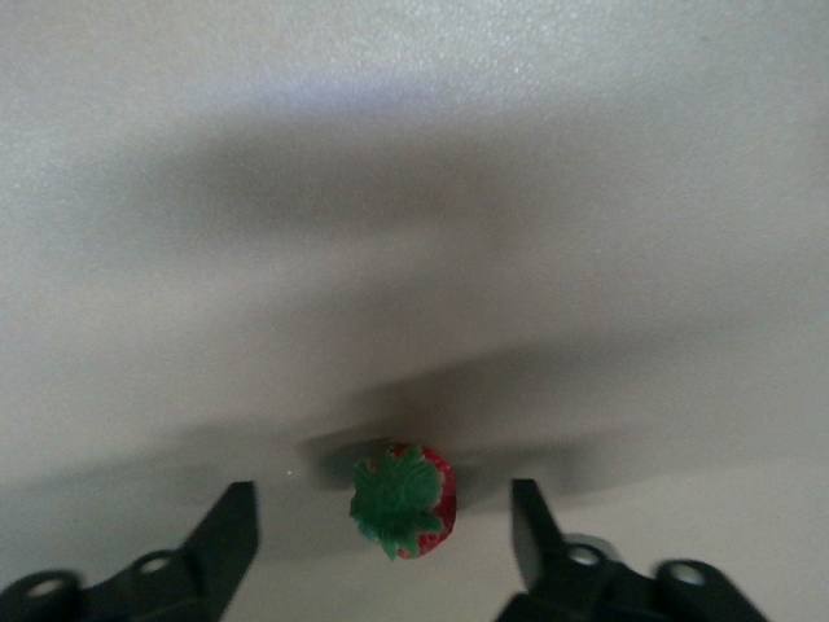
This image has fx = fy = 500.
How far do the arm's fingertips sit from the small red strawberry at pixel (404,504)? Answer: Approx. 0.019 meters.
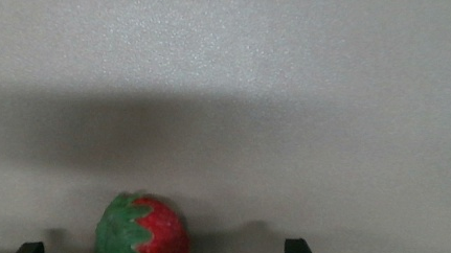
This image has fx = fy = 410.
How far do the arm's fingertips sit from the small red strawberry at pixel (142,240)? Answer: Approx. 0.028 meters.
